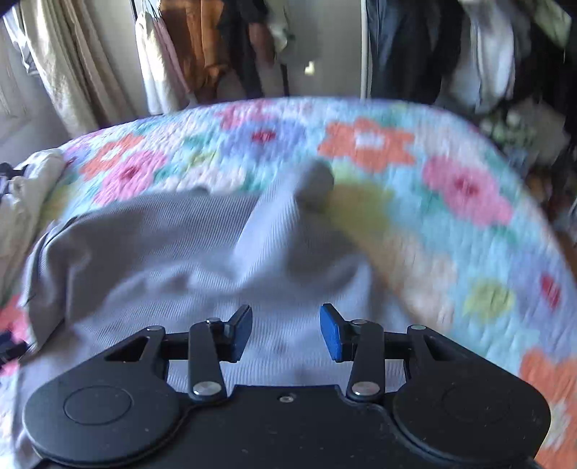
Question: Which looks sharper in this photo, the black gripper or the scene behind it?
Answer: The black gripper looks sharper, while the scene behind it is blurry.

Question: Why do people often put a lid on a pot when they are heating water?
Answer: A lid keeps the heat in, so the water boils faster.

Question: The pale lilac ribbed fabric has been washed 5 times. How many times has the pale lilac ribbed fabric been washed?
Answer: 5 times

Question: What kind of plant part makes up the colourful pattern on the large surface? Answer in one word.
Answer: Flowers

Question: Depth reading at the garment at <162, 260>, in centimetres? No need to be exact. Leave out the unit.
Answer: 28

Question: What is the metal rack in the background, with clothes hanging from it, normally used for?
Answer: It is normally used for hanging up clothes so they stay tidy.

